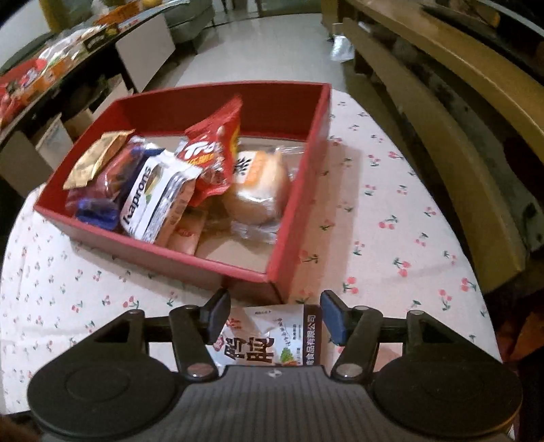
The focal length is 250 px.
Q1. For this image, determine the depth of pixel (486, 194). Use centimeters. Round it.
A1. 15 centimeters

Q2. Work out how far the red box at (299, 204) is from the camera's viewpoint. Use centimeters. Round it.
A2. 14 centimeters

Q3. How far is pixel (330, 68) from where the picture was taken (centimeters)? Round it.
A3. 89 centimeters

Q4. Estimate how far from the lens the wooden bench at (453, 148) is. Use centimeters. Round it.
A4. 19 centimeters

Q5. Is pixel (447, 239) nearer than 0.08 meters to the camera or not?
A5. Nope

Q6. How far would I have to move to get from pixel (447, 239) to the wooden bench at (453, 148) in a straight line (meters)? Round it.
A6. 0.09 meters

